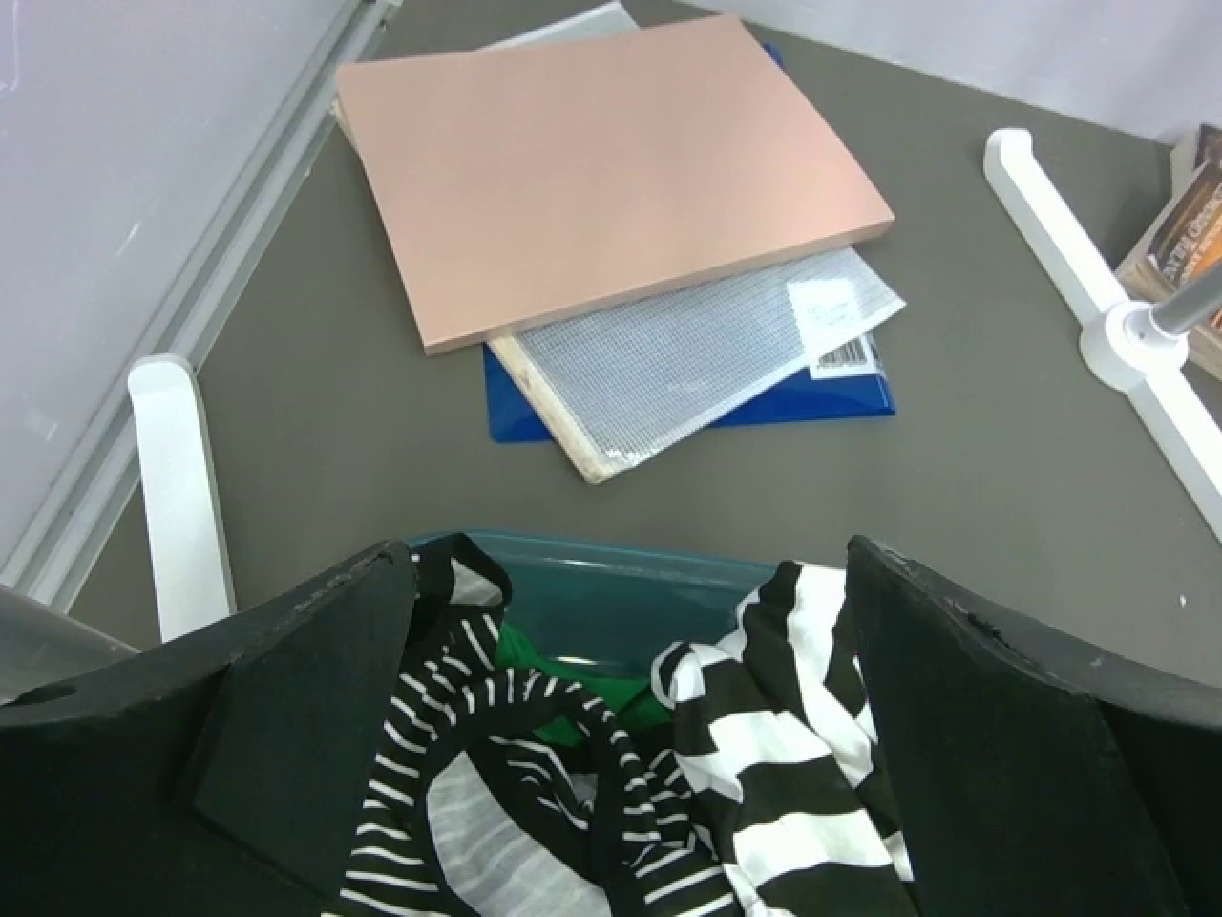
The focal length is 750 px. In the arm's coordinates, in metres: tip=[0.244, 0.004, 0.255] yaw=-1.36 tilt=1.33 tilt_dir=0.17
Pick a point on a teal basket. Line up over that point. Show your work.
Teal basket: pixel (631, 570)
Where the gripper would land: (562, 692)
Offset right in the picture ≈ 0.026 m
Offset up in the picture ≈ 0.048 m
Picture right, in the arm's axes = (cos(yaw), sin(yaw)) = (cos(-1.36), sin(-1.36)) = (0.209, -0.978)
Picture up, in the arm's axes = (-sin(yaw), cos(yaw)) = (0.978, 0.209)
Move = offset right × picture right + offset up × picture up = 0.026 × (0.209, -0.978) + 0.048 × (0.978, 0.209) = (0.052, -0.015) m
New position = tip + move = (0.244, 0.004) + (0.052, -0.015) = (0.296, -0.011) m
Distance to move = √(0.052² + (-0.015)²) = 0.054 m
Lined up to begin with (within 0.02 m)? 0.054 ≥ 0.02, so no
